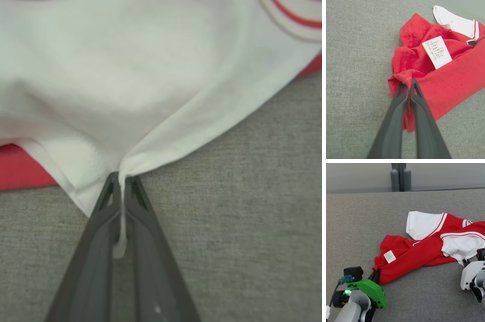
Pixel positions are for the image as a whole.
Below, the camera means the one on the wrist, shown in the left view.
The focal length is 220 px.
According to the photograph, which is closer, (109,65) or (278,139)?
(109,65)

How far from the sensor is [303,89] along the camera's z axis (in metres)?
0.114

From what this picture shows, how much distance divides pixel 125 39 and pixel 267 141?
2.80 inches

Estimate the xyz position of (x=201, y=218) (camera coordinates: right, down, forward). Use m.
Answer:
(0.015, 0.022, 0.090)

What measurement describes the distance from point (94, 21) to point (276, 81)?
7.1cm

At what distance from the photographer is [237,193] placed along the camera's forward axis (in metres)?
0.095

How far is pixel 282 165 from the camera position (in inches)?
3.94

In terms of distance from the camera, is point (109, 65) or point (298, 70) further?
point (298, 70)

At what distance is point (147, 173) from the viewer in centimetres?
9.4

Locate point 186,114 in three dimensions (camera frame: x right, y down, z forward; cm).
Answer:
(0.9, -1.7, 8.4)

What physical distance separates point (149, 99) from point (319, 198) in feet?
0.248

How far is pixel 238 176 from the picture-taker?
0.097 meters

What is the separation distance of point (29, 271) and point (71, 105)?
0.067 m

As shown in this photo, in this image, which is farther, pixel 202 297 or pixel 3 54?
pixel 202 297

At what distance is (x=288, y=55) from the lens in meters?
0.094

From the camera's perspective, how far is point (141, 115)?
8.0 cm

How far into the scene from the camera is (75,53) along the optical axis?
7.1 centimetres
